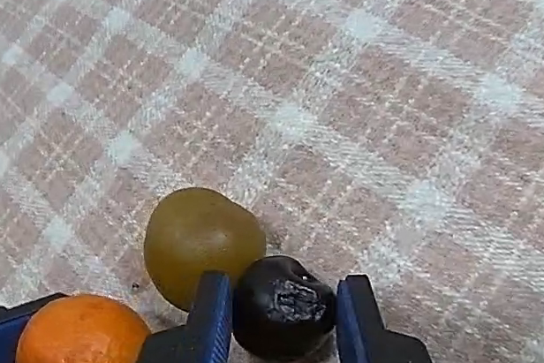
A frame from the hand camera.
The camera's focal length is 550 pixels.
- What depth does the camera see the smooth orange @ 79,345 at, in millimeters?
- Looks like 119 mm.
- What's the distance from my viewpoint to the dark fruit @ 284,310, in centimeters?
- 12.3 cm, roughly.
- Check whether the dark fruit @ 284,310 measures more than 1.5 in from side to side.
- no
